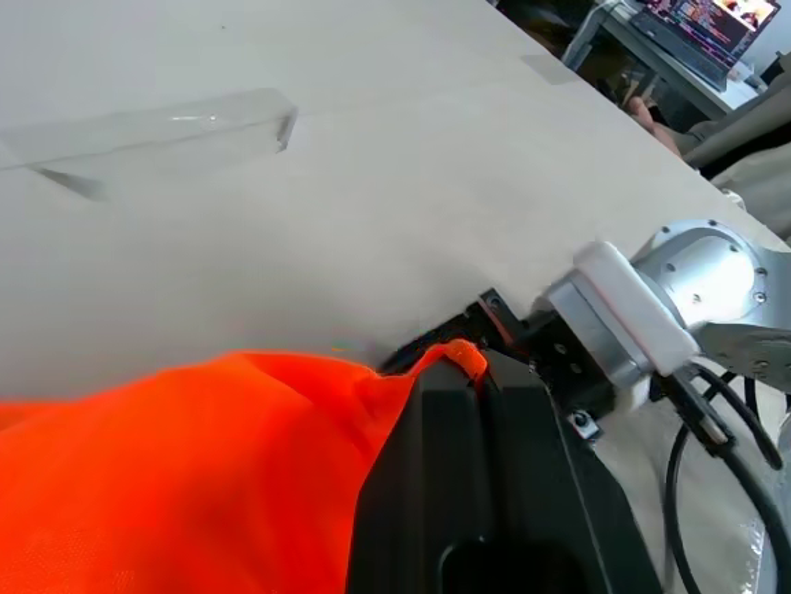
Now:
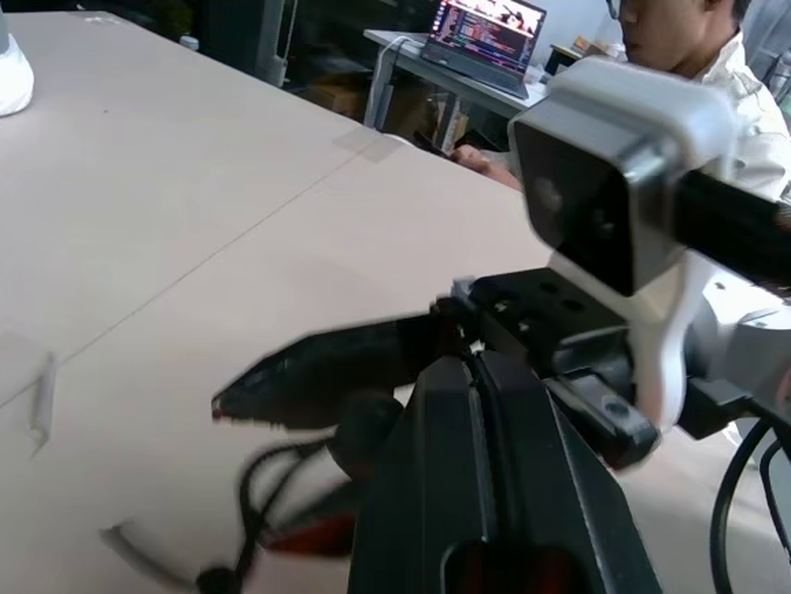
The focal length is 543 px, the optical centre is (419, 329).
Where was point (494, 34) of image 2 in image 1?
[714, 19]
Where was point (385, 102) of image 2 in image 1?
[580, 59]
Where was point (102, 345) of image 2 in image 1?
[324, 116]
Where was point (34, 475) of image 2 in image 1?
[275, 162]
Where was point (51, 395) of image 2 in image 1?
[290, 129]
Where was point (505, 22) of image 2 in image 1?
[730, 9]
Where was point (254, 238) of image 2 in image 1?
[439, 98]
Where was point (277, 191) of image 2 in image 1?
[466, 75]
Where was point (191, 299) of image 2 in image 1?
[386, 116]
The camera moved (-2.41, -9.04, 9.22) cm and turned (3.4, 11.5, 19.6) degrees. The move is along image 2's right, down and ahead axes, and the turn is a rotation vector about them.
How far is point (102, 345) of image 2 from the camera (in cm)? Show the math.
Match in image 1: (324, 116)
Lens distortion: small
With the camera's turn undone = (324, 116) rotated by (-3.4, -11.5, -19.6) degrees = (145, 203)
Disparity in y = 203 - 345 = -142 px
Pixels from centre = 203 - 329 = -126 px
Depth = (focal length * move down - pixels from centre * move ahead) / disparity = (543 * (-9.04) - (-126) * 9.22) / (-142) = (-4908.72 - (-1161.72)) / (-142) = -3747 / (-142) = 26.4 cm
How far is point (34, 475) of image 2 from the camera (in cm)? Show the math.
Match in image 1: (275, 162)
Lens distortion: small
With the camera's turn undone = (275, 162) rotated by (-3.4, -11.5, -19.6) degrees = (108, 264)
Disparity in y = 264 - 475 = -211 px
Pixels from centre = 264 - 329 = -65 px
Depth = (focal length * move down - pixels from centre * move ahead) / disparity = (543 * (-9.04) - (-65) * 9.22) / (-211) = (-4908.72 - (-599.3)) / (-211) = -4309.42 / (-211) = 20.4 cm
